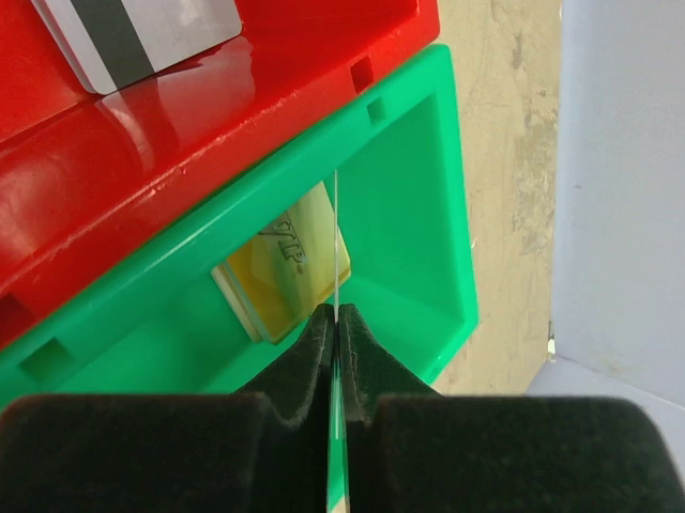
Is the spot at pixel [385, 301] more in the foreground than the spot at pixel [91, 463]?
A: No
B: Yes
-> A
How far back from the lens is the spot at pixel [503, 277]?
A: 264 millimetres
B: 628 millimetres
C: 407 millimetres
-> C
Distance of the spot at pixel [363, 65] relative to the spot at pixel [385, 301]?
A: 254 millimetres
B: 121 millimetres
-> B
